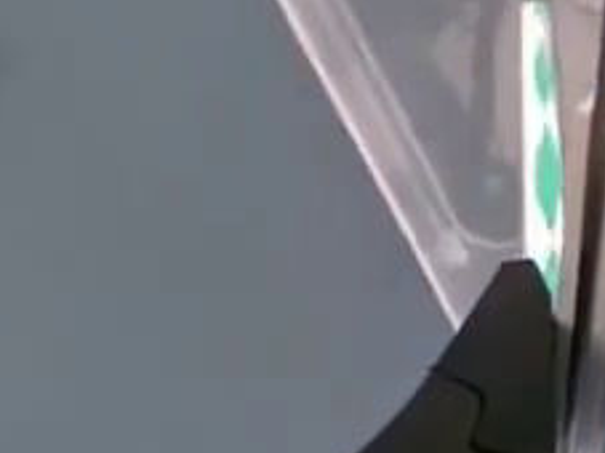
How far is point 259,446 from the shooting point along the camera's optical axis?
329 mm

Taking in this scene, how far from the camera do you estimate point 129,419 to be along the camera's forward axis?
32.7 centimetres

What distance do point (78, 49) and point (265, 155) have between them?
0.07 meters

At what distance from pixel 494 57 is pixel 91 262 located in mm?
149

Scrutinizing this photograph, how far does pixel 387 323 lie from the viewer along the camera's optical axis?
314 millimetres

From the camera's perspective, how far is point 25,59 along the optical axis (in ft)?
0.95

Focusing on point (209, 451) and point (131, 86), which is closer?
point (131, 86)

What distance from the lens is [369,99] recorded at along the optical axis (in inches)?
11.41

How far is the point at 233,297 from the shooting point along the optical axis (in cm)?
31.2

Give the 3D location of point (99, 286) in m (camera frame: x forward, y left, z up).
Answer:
(0.312, 0.064, -0.019)

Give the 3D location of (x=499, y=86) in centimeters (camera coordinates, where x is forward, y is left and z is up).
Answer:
(28.7, -6.7, 4.7)

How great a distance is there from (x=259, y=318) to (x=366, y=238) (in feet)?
0.15

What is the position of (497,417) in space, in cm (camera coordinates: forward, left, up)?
(6.8, -1.5, -1.5)

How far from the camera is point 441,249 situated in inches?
11.98

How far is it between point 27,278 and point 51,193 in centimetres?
3.0

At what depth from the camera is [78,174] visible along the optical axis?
301mm

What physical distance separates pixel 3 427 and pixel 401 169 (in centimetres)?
16.1

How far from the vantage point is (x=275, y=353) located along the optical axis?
12.52 inches
